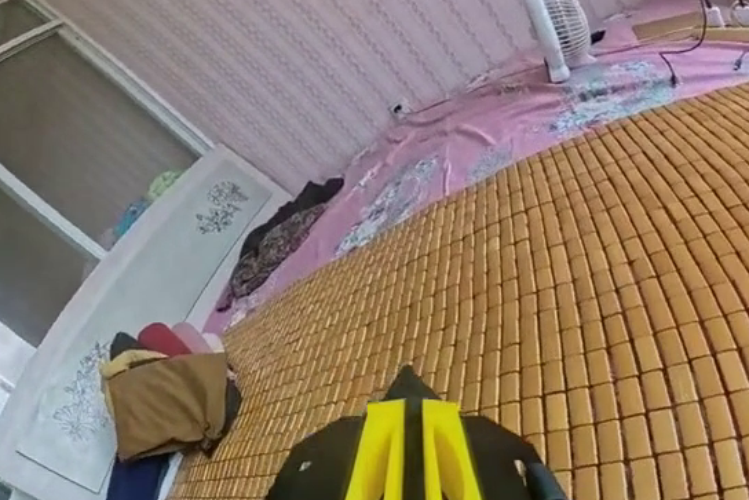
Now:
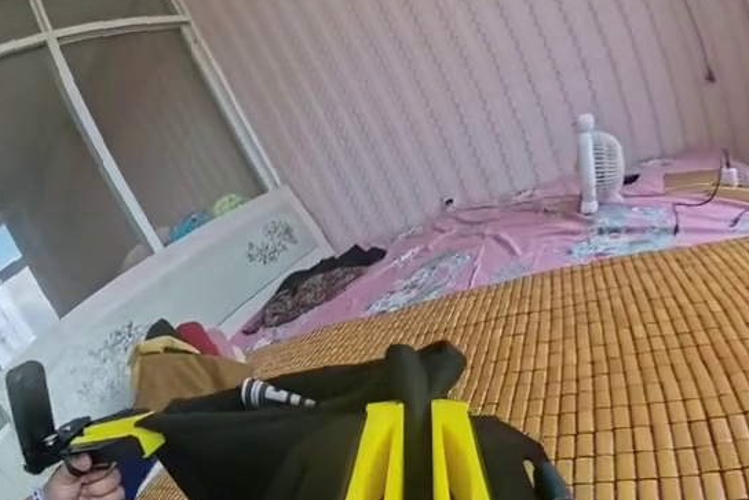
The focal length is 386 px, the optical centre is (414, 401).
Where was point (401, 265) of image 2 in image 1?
[361, 190]
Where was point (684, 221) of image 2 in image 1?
[679, 69]
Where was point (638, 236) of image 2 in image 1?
[630, 94]
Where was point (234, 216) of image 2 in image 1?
[173, 194]
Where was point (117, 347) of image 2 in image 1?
[92, 373]
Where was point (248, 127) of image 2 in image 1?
[160, 99]
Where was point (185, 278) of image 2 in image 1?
[139, 276]
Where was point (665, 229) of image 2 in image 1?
[660, 82]
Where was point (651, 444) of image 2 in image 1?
[742, 372]
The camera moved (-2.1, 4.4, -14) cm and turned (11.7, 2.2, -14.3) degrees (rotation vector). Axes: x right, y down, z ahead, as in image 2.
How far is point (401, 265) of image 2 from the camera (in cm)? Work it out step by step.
Match in image 1: (361, 190)
Lens distortion: too large to triangulate
Depth ~ 137.4 cm
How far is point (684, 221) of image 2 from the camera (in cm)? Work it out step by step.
Match in image 1: (679, 69)
Lens distortion: too large to triangulate
Depth ~ 76.5 cm
